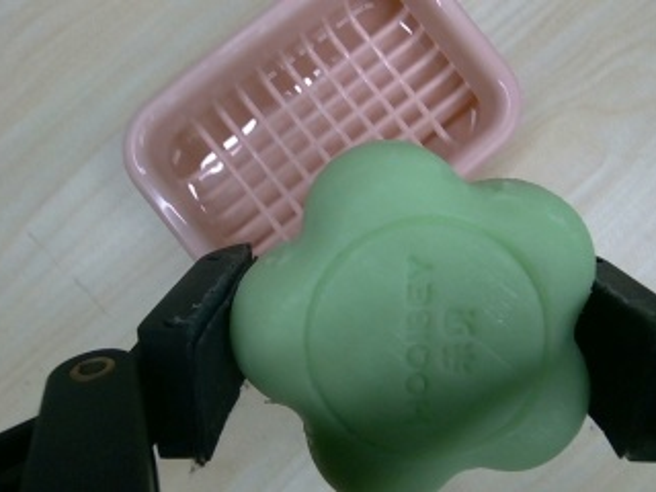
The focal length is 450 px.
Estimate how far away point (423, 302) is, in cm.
6.9
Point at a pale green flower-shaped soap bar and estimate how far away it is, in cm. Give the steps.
Pixel: (404, 312)
Endpoints: (234, 309), (572, 325)
Size in pixels = sqrt((572 - 234)**2 + (325 - 309)**2) = 338 px
Actual size ~ 5.7 cm
Distance from the camera = focal length * actual size / size in pixels = 450 * 5.7 / 338 = 7.6 cm
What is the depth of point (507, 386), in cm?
7.2
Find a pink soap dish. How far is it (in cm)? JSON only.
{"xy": [341, 74], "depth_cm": 17.0}
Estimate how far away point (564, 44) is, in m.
0.181
